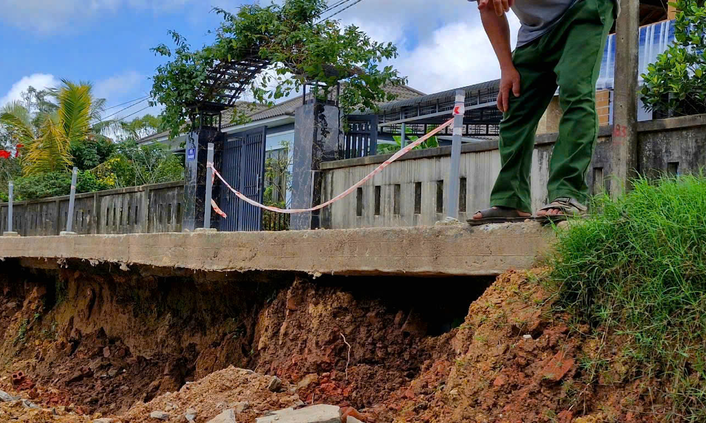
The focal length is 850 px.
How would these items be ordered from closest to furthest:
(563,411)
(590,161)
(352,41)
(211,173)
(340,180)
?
1. (563,411)
2. (590,161)
3. (340,180)
4. (211,173)
5. (352,41)

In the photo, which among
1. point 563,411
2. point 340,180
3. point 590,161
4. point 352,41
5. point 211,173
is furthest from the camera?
point 352,41

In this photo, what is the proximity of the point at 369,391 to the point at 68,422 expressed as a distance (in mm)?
3262

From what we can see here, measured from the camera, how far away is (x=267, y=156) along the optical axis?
7.89 meters

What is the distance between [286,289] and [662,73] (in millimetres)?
3896

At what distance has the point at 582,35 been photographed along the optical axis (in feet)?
11.7

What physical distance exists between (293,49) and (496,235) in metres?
6.75

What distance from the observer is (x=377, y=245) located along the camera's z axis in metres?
4.07

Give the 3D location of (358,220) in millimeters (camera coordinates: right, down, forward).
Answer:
(31, 63, 6185)

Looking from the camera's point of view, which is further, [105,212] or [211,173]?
[105,212]

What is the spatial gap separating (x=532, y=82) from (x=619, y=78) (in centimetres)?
129

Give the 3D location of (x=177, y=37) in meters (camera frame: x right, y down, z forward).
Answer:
(-2.22, -2.21, 10.61)

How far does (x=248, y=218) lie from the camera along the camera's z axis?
26.1ft

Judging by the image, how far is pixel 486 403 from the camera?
280 cm

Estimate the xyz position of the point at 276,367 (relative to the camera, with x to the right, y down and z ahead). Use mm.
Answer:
(-401, 810, 4398)

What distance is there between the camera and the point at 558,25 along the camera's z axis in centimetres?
365

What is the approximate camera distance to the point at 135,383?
664 cm

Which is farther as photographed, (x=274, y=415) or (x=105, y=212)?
(x=105, y=212)

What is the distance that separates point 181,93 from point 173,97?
181mm

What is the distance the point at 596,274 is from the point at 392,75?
7519mm

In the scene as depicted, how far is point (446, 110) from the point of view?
16789 mm

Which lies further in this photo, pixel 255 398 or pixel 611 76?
pixel 611 76

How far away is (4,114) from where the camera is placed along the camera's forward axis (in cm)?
2255
